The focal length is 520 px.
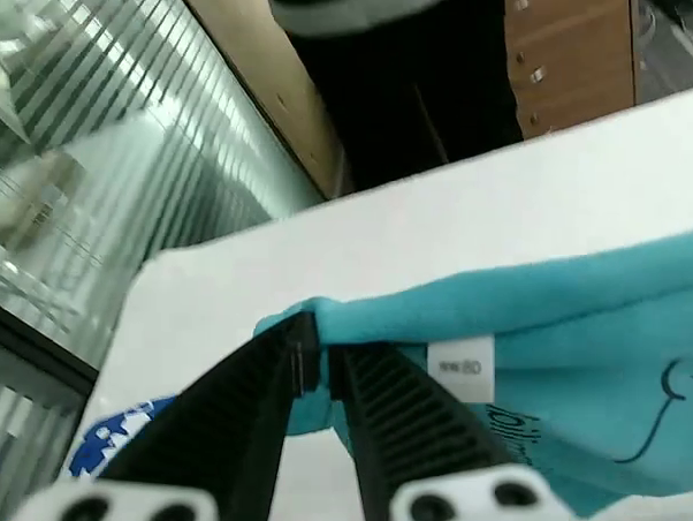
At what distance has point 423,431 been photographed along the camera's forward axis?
9.1 centimetres

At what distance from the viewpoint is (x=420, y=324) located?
0.405 feet

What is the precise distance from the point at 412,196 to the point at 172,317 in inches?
13.48

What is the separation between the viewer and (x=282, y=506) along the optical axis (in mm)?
434

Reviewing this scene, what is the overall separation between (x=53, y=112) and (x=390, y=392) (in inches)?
38.41

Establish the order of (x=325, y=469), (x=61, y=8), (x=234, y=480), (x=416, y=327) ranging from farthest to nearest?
(x=61, y=8)
(x=325, y=469)
(x=416, y=327)
(x=234, y=480)

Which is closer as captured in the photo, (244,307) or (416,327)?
(416,327)

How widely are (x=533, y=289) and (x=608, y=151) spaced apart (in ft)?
1.578

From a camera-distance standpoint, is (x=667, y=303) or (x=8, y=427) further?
(x=8, y=427)

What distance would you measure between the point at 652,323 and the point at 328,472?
362mm

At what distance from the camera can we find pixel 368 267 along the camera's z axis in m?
0.574

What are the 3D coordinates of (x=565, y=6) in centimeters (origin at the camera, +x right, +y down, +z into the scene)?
(57.6, -66.7, 136.3)

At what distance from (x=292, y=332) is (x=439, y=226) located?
1.520 ft

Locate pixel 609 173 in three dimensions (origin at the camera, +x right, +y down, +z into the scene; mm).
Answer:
(259, -86, 513)

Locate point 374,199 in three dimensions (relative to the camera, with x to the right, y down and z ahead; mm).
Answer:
(35, -76, 649)

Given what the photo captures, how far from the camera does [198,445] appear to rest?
3.46 inches

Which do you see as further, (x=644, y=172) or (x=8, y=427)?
(x=8, y=427)

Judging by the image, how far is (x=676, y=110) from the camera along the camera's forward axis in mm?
528

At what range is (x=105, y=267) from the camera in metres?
0.882

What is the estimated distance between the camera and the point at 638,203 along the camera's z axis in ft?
1.563

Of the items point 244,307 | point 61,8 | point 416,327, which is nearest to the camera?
point 416,327

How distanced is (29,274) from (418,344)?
78.3 cm

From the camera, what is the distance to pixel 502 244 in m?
0.513
